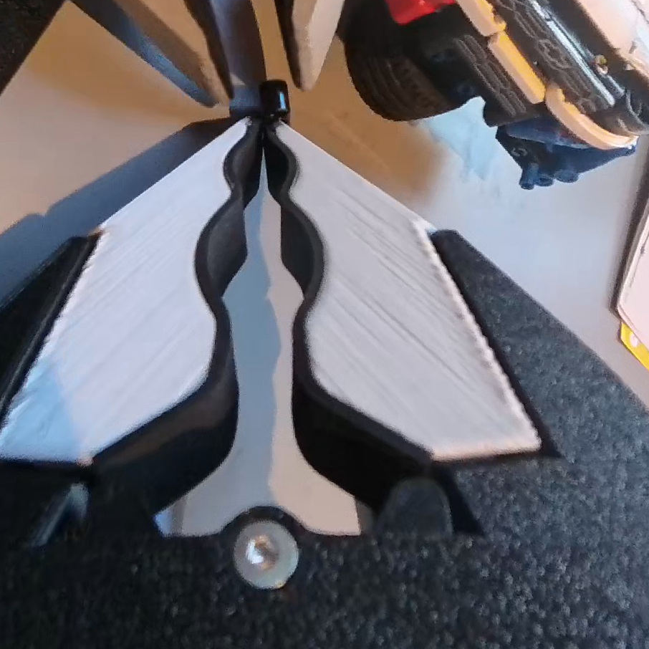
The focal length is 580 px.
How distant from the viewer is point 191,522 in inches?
6.06

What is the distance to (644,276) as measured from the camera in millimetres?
303

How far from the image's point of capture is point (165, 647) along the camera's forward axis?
2.07 inches

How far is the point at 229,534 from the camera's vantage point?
2.42 inches

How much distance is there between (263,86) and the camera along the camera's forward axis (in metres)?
0.144

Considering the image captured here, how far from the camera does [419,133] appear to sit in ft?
0.640

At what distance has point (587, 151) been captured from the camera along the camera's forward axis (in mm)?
186

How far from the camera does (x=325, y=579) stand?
0.057 metres

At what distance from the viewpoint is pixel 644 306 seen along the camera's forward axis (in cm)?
30.6
